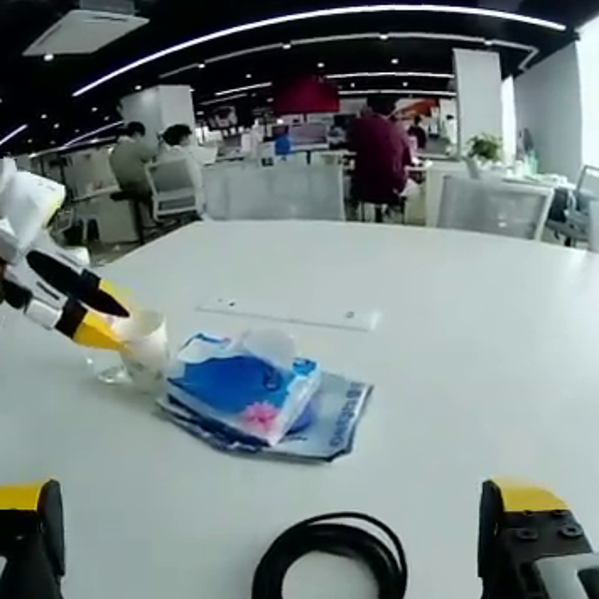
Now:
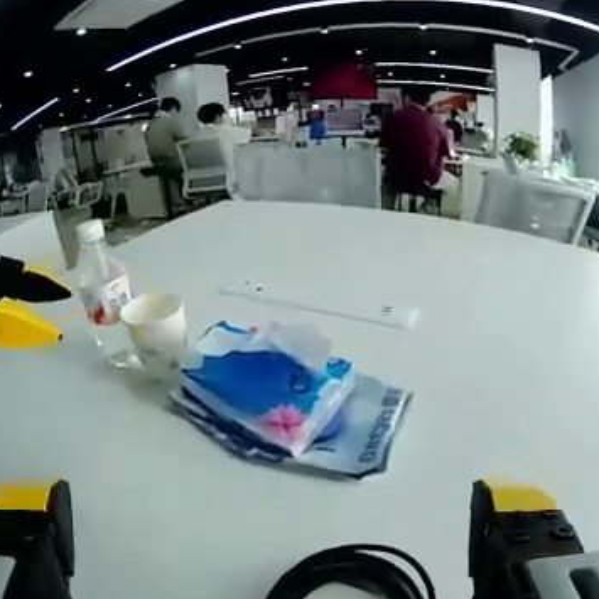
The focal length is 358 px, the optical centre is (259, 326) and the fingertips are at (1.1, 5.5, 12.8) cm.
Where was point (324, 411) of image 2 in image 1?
[294, 405]
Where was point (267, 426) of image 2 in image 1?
[245, 421]
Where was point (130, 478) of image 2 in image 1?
[125, 477]
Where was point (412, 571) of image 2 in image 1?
[382, 534]
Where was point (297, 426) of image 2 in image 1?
[272, 419]
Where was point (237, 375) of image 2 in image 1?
[215, 379]
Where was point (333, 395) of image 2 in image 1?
[301, 390]
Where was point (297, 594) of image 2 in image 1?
[284, 563]
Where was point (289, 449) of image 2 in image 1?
[266, 439]
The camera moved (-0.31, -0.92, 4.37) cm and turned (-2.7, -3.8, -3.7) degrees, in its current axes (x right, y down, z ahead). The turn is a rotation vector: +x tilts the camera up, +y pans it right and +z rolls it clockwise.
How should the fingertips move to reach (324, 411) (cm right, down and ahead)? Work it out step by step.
Same point in image 1: (294, 405)
Lens distortion: too large to triangulate
Depth by eye: about 28.2 cm
Right of the camera: about 5.3 cm
Down from the camera: about 7.0 cm
From the fingertips = (right, down, depth) - fingertips = (5.3, 7.0, 28.2) - (1.1, 5.5, 12.8) = (4.2, 1.5, 15.4) cm
Between the fingers? no
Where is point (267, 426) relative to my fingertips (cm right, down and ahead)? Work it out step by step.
Same point in image 1: (245, 421)
Lens distortion: small
Corrected for the turn = (245, 421) rotated by (2.7, 3.8, 3.7) degrees = (263, 403)
Parallax in y = 403 - 426 = -23 px
Pixels from centre = 403 - 326 = 77 px
Depth = (focal length * move down - pixels from centre * move ahead) / parallax = (358 * (-0.92) - 77 * 4.37) / (-23) = (-329.36 - 336.49) / (-23) = -665.85 / (-23) = 28.9 cm
Right of the camera: about 0.7 cm
Down from the camera: about 8.3 cm
From the fingertips = (right, down, depth) - fingertips = (0.7, 8.3, 28.9) - (1.1, 5.5, 12.8) = (-0.4, 2.8, 16.1) cm
Between the fingers? no
